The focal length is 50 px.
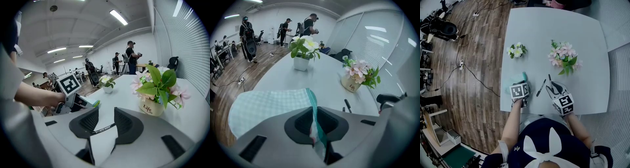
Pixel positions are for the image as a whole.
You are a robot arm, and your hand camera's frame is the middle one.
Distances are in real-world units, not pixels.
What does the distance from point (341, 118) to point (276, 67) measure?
0.952 feet

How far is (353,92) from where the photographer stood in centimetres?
26.9

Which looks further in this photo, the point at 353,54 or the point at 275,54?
the point at 275,54

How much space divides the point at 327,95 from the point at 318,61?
0.932 ft

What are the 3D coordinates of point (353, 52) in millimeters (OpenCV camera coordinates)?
(858, -681, 828)

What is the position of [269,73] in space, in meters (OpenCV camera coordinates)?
(-0.191, -0.041, 0.165)

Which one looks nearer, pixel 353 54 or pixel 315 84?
pixel 315 84

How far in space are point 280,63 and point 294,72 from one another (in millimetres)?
106

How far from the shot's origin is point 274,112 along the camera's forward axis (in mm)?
113

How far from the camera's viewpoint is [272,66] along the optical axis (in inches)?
7.58

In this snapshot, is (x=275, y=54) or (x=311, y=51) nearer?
(x=311, y=51)

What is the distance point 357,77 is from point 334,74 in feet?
0.53

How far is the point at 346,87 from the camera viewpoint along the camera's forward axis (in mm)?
265

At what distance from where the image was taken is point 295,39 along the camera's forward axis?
0.14 meters

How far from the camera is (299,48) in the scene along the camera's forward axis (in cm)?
14.2

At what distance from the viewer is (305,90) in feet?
0.58

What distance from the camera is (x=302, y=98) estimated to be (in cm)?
15.5
